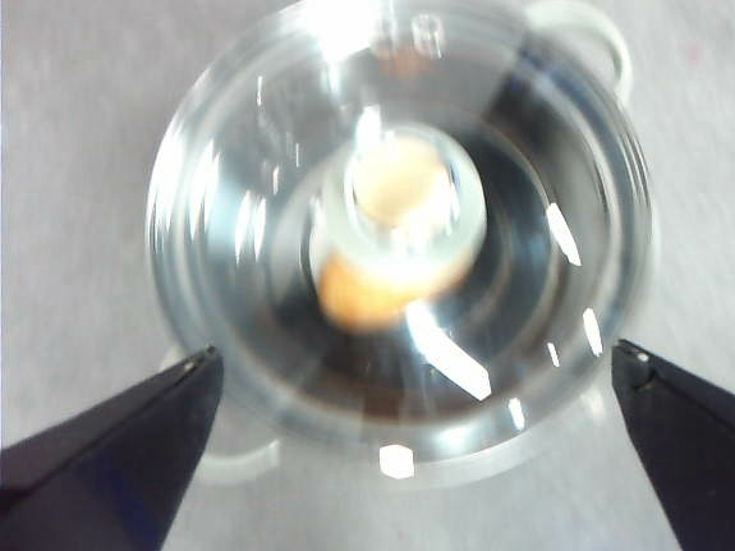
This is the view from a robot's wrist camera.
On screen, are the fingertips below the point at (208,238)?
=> Yep
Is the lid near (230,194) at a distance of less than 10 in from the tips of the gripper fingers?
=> Yep
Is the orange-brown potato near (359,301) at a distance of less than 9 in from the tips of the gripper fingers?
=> Yep
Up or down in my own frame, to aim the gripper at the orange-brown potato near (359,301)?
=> Down
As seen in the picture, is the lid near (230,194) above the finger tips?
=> Yep
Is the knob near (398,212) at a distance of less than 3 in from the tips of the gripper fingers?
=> Nope
